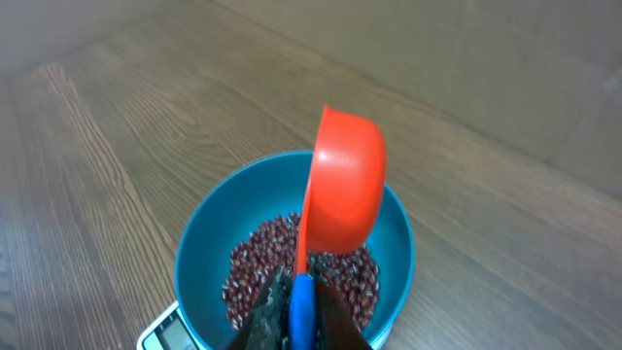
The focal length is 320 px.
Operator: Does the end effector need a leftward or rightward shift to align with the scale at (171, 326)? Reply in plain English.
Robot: To reach the scale at (171, 326), the hand has to go left.
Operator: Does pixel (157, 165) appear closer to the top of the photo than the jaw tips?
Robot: Yes.
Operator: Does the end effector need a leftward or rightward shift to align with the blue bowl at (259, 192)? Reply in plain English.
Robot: To reach the blue bowl at (259, 192), the hand has to go left.
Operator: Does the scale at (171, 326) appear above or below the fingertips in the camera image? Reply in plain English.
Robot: The scale at (171, 326) appears below the fingertips in the camera image.
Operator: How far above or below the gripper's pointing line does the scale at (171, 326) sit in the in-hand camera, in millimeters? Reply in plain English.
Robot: To bring the jaws onto the scale at (171, 326) vertically in the wrist view, the gripper should travel 170 mm down.
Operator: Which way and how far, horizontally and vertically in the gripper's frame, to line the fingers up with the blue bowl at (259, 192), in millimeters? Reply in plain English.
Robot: To center the blue bowl at (259, 192) on the tool axis, the gripper moves 46 mm left and 66 mm down.
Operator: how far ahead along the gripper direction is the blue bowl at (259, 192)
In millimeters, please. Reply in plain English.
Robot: Moving straight along its axis, the tool tip reaches the level of the blue bowl at (259, 192) after 185 mm.
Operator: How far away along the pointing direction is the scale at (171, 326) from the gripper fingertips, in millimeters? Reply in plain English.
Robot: For the fingertips to be even with the scale at (171, 326), the arm must advance 126 mm.
